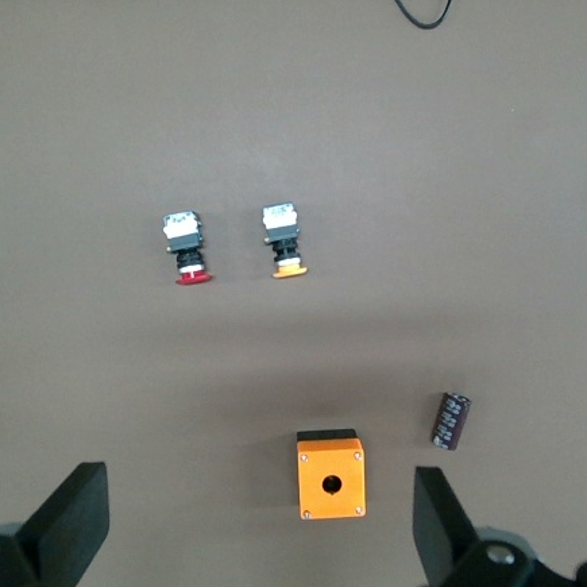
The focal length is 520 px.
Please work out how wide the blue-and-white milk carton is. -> I'd need a view that shows the blue-and-white milk carton, and this one doesn't.
Locate an orange box with one point. -> 332,474
